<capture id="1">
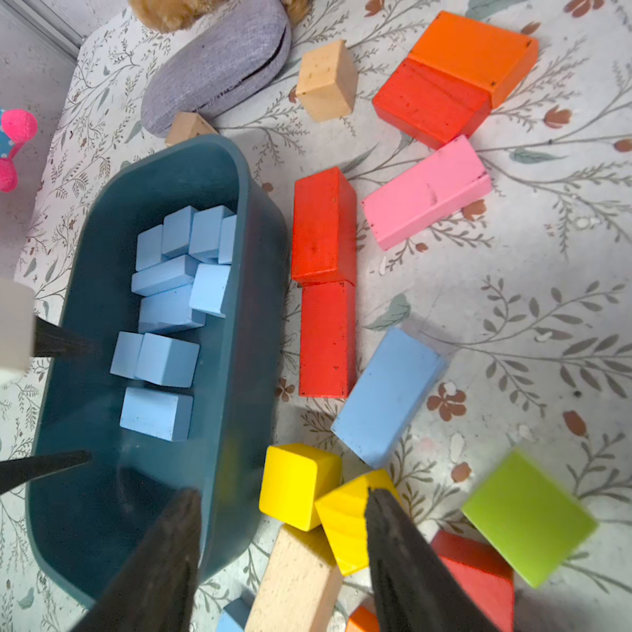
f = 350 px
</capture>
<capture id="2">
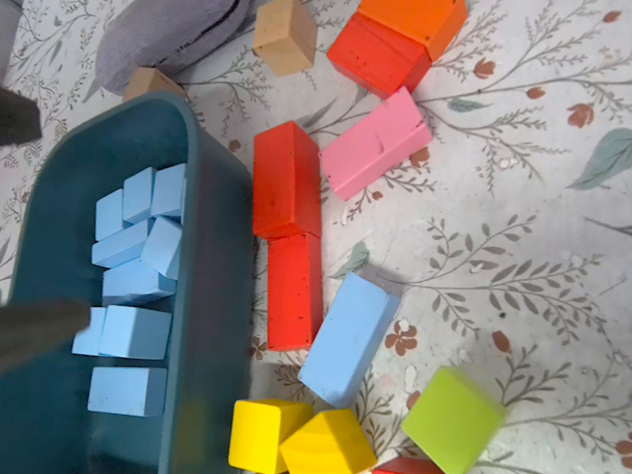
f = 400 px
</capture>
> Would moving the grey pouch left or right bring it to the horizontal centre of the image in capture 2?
right
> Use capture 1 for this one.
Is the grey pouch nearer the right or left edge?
left
